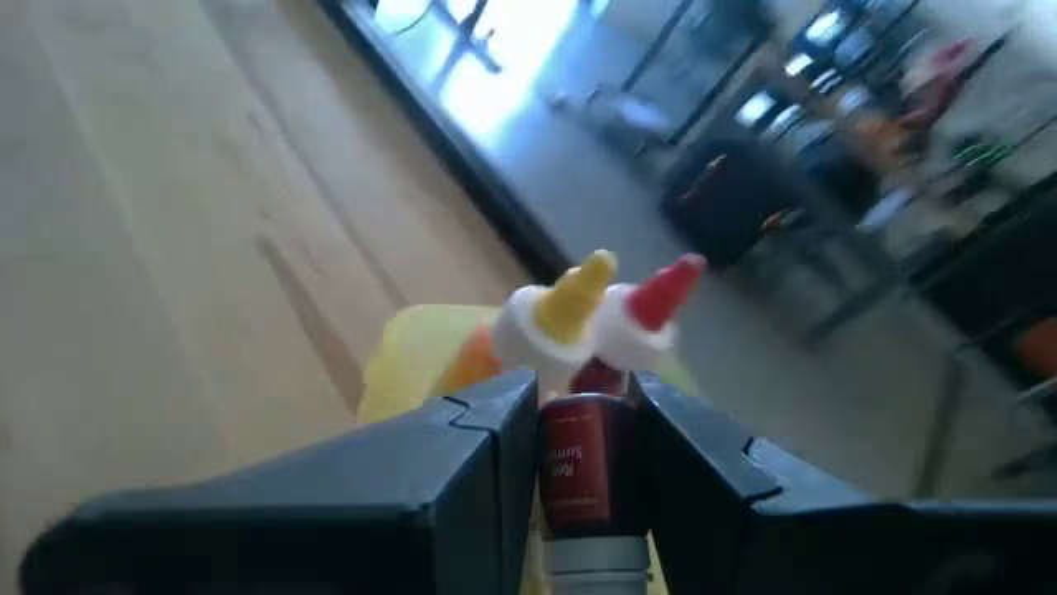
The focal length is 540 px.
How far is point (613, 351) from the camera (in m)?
0.171
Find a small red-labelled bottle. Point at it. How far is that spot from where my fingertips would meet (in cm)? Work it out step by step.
Where the fingertips would meet: at (592, 389), depth ~ 10.9 cm
Small red-labelled bottle: at (592, 486), depth ~ 8.6 cm
Forward = object depth - fingertip depth = 8.6 - 10.9 = -2.3 cm
Right of the fingertips ~ -0.2 cm
Down from the fingertips ~ 1.2 cm
Total distance = sqrt(forward**2 + right**2 + down**2) = sqrt((-2.3)**2 + (-0.2)**2 + 1.2**2) = 2.6 cm
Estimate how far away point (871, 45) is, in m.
2.670
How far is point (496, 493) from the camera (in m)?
0.064
